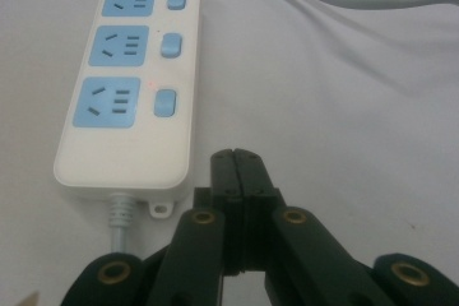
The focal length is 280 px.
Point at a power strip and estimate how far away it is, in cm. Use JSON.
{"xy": [130, 96], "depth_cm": 15.8}
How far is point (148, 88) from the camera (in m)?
0.160
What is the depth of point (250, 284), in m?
0.145
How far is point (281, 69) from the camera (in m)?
0.201
